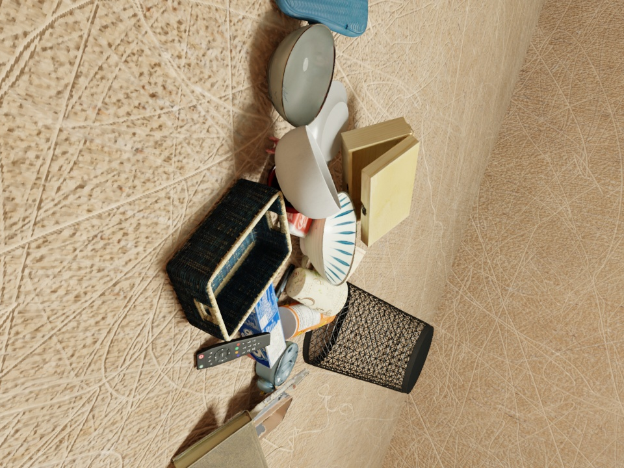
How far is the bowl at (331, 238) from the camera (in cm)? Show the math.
Edges: (338, 192), (338, 284)
Real span ≈ 17.3 cm
Span in the image = 284 - 192 = 92 px
Focal length ≈ 600 px
Distance from the camera = focal length * real span / span in the image = 600 * 17.3 / 92 = 112.8 cm
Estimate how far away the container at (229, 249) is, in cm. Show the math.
Edges: (278, 191), (189, 322)
Real span ≈ 22.5 cm
Span in the image = sqrt((278 - 189)^2 + (322 - 191)^2) = 158 px
Distance from the camera = focal length * real span / span in the image = 600 * 22.5 / 158 = 85.4 cm
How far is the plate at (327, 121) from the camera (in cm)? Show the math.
Edges: (336, 80), (325, 161)
Real span ≈ 14.7 cm
Span in the image = sqrt((336 - 325)^2 + (161 - 80)^2) = 82 px
Distance from the camera = focal length * real span / span in the image = 600 * 14.7 / 82 = 107.6 cm
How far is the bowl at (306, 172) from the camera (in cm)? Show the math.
Edges: (288, 131), (320, 219)
Real span ≈ 13.2 cm
Span in the image = sqrt((320 - 288)^2 + (219 - 131)^2) = 94 px
Distance from the camera = focal length * real span / span in the image = 600 * 13.2 / 94 = 84.3 cm
